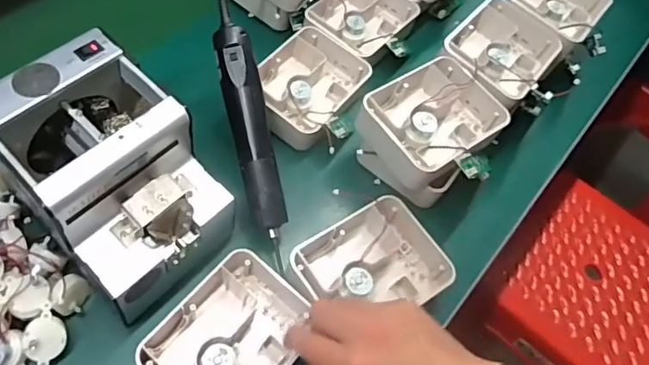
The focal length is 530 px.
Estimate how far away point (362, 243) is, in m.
0.469
